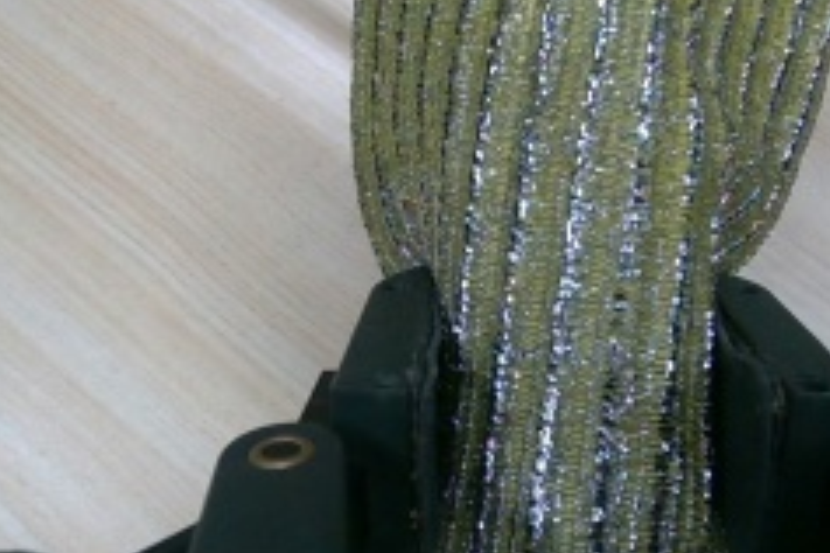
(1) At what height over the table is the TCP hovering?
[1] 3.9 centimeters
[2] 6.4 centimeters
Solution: 2
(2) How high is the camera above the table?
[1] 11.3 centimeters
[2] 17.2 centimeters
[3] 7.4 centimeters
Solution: 2
